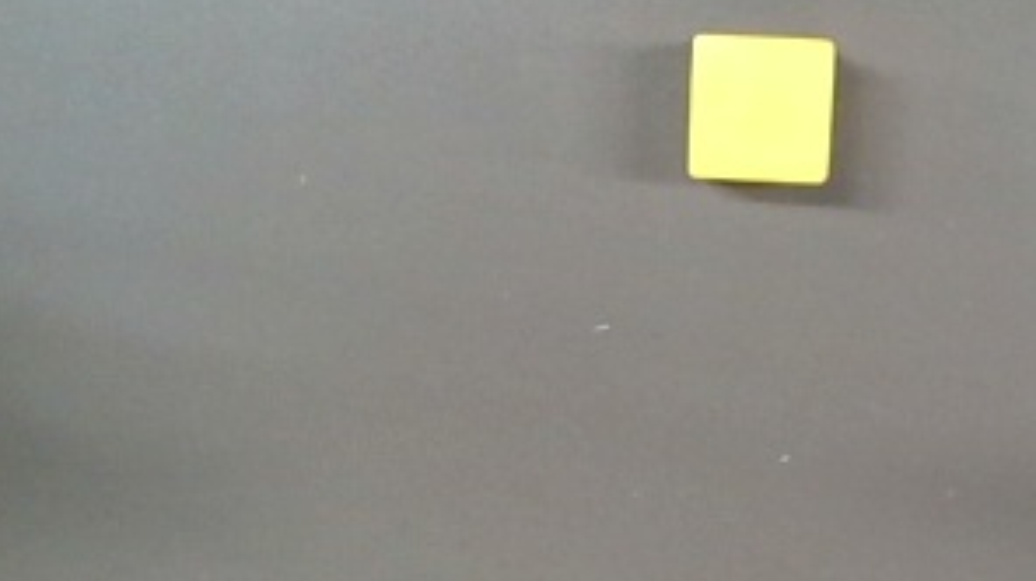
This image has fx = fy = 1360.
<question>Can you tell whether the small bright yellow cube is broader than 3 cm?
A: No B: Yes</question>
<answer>B</answer>
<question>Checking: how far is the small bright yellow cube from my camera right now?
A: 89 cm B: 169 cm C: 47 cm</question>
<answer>C</answer>
